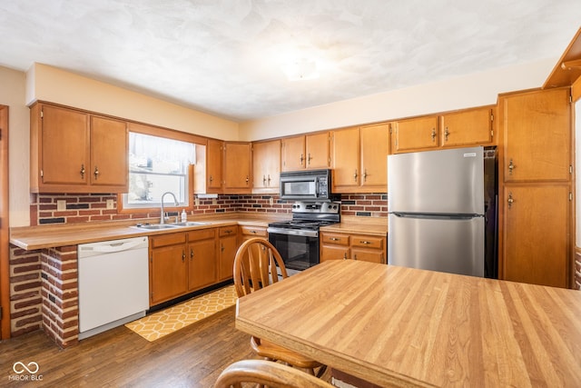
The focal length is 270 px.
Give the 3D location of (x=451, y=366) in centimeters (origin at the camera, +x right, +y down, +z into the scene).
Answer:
(40, 43, 66)

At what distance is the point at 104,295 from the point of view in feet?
7.74

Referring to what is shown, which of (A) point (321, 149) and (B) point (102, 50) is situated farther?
(A) point (321, 149)

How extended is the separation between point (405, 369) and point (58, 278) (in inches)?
105

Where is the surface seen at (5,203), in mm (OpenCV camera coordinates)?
(-2455, 86, 2301)

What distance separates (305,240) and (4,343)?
111 inches

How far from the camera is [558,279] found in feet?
6.61

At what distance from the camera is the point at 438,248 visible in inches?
92.4

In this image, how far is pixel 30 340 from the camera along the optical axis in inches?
89.4

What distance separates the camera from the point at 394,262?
8.32 ft

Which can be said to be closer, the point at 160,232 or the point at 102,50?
the point at 102,50

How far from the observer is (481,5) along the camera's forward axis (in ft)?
5.38

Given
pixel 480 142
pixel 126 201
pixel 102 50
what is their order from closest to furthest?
pixel 102 50
pixel 480 142
pixel 126 201

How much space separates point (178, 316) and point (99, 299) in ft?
2.37

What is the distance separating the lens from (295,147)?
369 cm

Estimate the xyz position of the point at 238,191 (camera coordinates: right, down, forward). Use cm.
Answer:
(-80, -4, 409)

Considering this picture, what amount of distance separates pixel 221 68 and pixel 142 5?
34.0 inches

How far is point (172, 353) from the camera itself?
208 cm

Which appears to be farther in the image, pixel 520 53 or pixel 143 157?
pixel 143 157

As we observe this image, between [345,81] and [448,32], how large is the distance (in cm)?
102

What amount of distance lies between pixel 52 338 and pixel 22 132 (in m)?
1.84

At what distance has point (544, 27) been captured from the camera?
6.00ft

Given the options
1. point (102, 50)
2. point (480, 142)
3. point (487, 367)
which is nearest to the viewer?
point (487, 367)
